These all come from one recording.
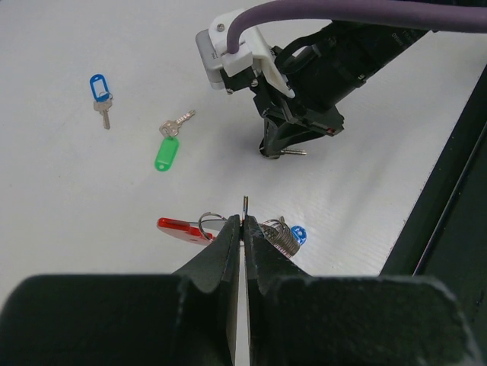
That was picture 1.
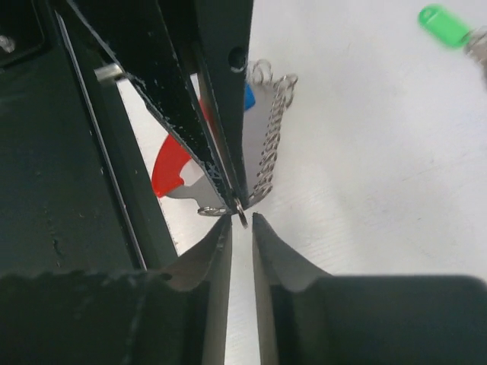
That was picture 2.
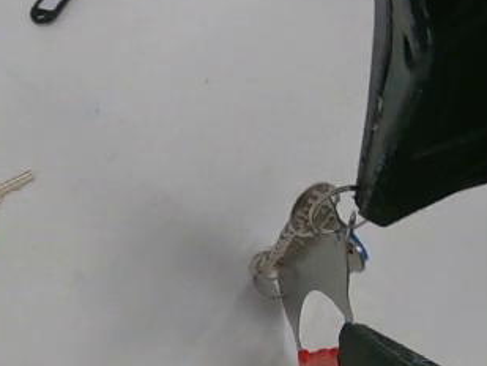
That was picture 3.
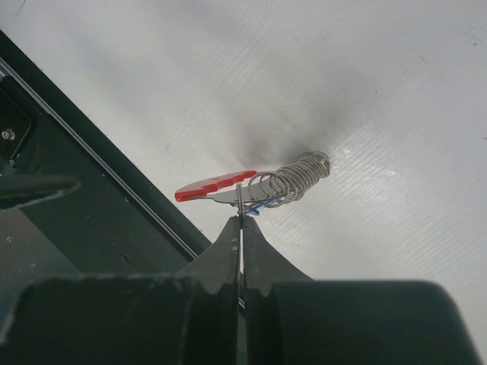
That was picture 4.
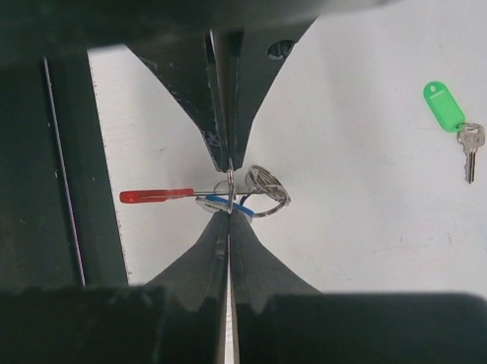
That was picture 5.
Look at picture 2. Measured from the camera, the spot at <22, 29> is 293 millimeters away.
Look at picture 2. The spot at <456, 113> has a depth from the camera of 247 millimeters.
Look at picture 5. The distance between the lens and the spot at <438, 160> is 336 millimeters.
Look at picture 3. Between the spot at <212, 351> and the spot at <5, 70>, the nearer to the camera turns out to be the spot at <212, 351>.
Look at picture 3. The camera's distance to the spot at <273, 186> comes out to 398 millimeters.
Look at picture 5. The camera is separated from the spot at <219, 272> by 90 millimeters.
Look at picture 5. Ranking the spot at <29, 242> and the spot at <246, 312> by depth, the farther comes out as the spot at <29, 242>.
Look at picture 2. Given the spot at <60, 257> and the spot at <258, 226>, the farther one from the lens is the spot at <60, 257>.
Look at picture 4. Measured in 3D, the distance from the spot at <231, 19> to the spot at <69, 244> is 329 millimeters.
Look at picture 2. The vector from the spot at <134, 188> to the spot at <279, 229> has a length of 133 millimeters.
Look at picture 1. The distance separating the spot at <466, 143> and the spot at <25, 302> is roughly 460 millimeters.
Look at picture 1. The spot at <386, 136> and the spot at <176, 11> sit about 364 millimeters from each other.
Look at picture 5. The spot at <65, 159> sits 297 millimeters from the camera.
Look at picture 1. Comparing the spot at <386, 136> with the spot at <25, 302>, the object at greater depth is the spot at <386, 136>.
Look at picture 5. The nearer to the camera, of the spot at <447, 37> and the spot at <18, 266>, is the spot at <18, 266>.
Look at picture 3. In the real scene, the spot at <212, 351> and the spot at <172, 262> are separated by 58 millimeters, point to point.
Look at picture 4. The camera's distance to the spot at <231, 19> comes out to 275 millimeters.
